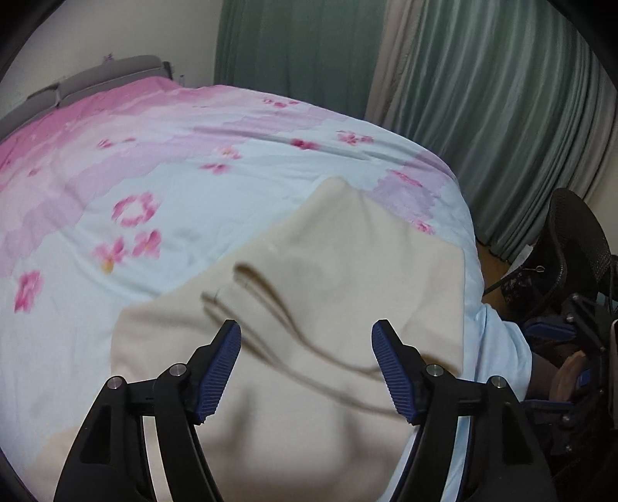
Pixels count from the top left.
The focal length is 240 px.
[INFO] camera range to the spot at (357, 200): 32.9 cm
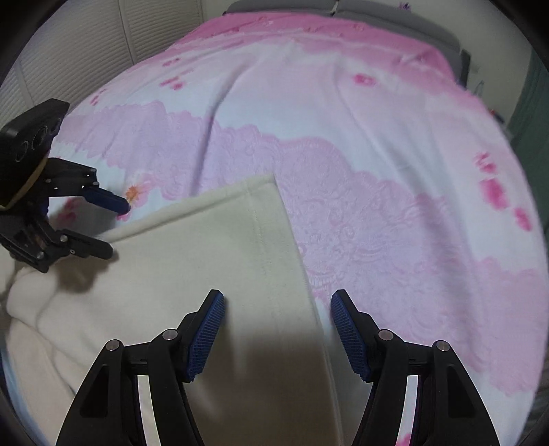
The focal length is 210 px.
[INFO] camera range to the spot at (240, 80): 24.7 cm
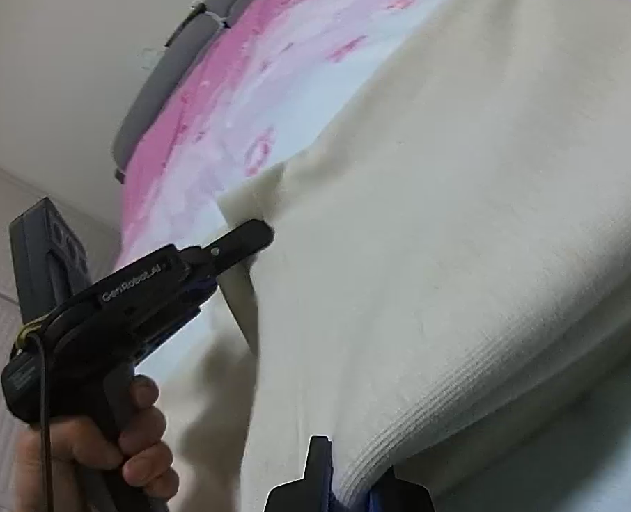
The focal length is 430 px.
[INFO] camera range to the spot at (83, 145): 216.8 cm
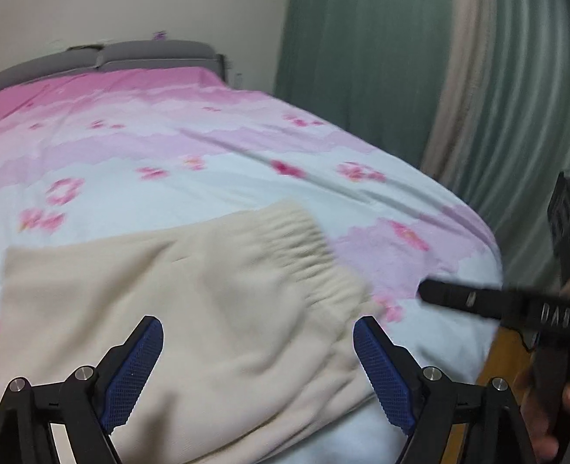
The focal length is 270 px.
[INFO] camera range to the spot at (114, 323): 16.6 cm
